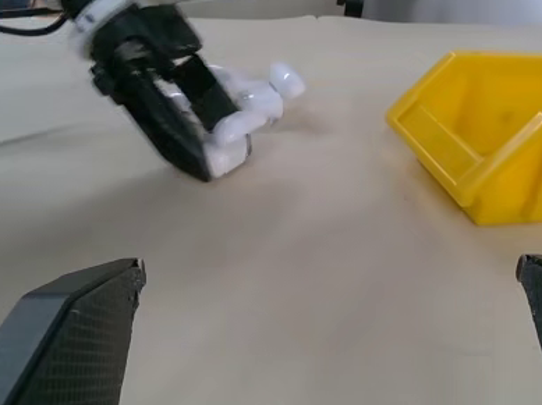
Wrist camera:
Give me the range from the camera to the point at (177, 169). ~15in
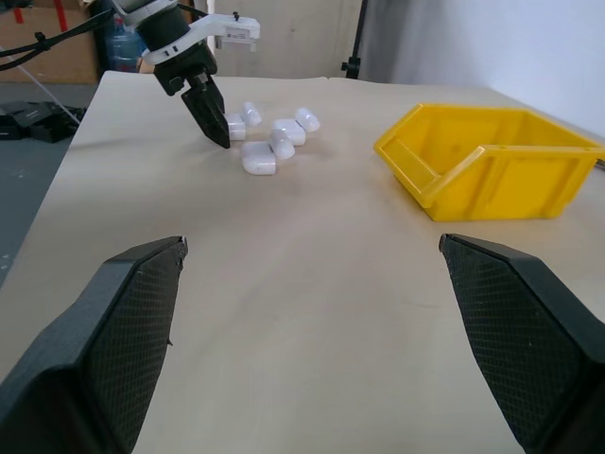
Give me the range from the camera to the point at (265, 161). ~15in
